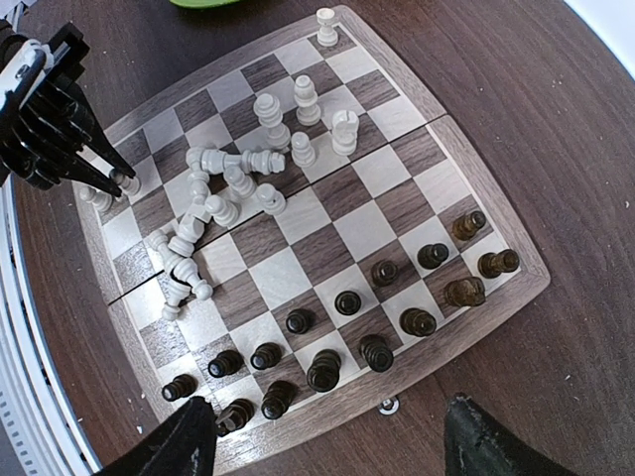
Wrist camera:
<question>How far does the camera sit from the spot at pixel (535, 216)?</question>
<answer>23.2cm</answer>
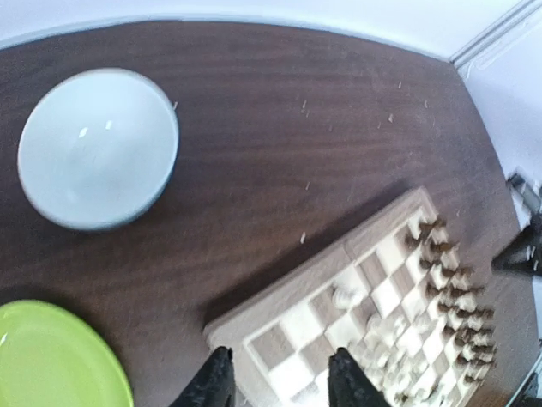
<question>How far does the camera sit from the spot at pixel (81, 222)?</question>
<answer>15.3cm</answer>
